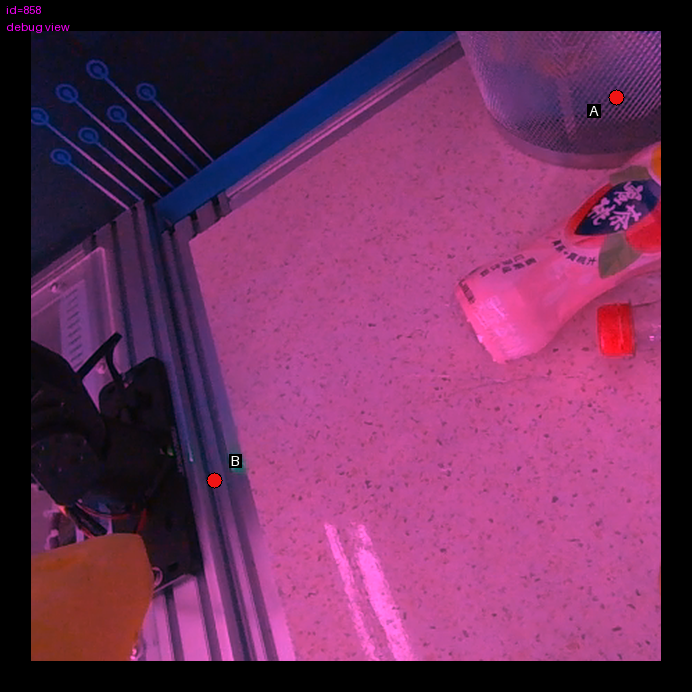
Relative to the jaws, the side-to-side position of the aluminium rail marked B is 5.7 in to the left.
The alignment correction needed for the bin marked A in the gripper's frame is 5.2 in to the right and 2.8 in up.
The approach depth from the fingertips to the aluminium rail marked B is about 10.7 in.
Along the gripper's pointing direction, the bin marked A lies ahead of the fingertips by 11.6 in.
